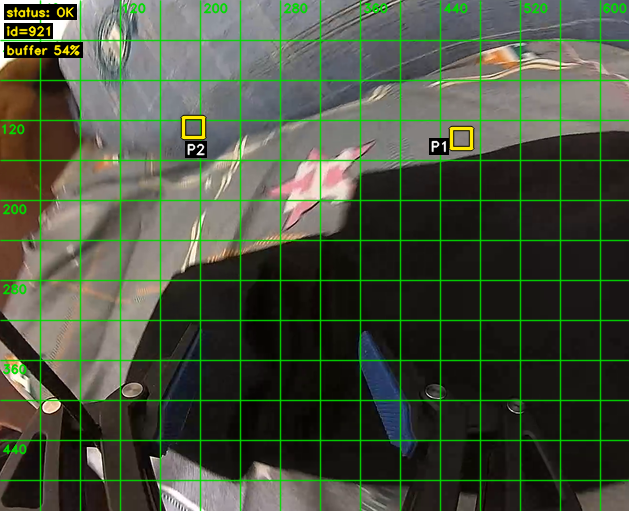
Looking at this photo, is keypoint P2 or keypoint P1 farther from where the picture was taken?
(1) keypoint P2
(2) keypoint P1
(1)
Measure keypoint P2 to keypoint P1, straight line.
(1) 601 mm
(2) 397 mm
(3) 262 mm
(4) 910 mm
(2)
